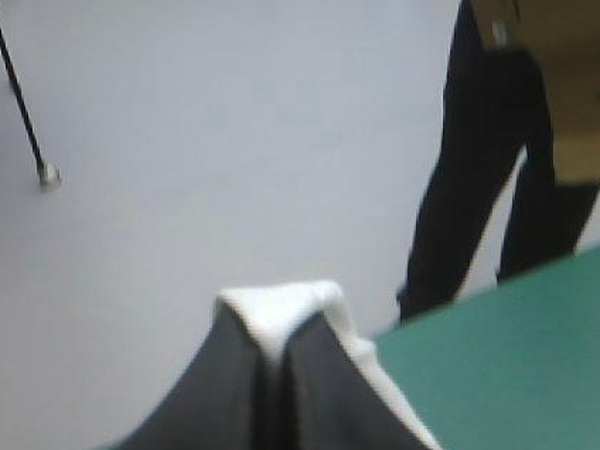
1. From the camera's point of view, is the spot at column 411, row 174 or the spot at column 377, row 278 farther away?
the spot at column 411, row 174
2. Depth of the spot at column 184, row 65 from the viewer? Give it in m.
3.23m
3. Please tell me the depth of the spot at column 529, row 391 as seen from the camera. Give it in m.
0.78m
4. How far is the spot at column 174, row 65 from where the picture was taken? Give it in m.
3.24m
